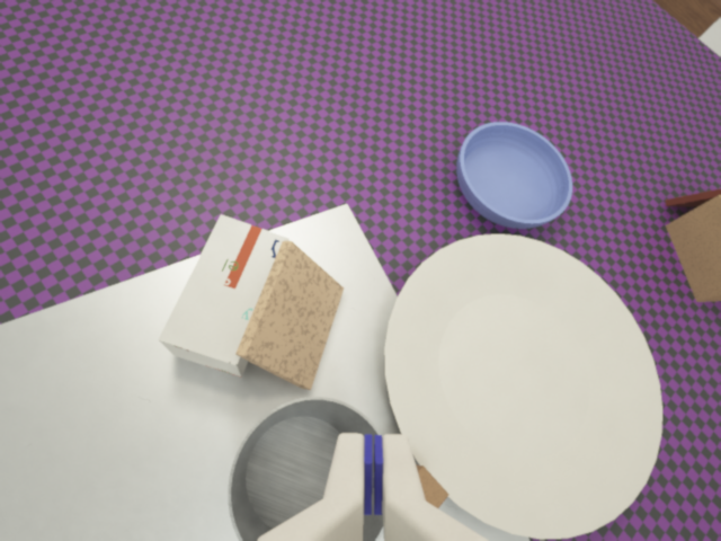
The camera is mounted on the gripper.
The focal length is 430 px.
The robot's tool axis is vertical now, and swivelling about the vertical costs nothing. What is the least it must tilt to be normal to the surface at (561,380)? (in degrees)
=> 0
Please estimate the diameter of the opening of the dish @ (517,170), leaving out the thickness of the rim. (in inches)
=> 4.3
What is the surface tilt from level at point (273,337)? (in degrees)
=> 48
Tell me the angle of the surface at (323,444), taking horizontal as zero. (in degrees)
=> 0
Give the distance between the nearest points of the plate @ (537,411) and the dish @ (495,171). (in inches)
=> 0.5
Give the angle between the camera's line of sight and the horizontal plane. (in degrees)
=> 65
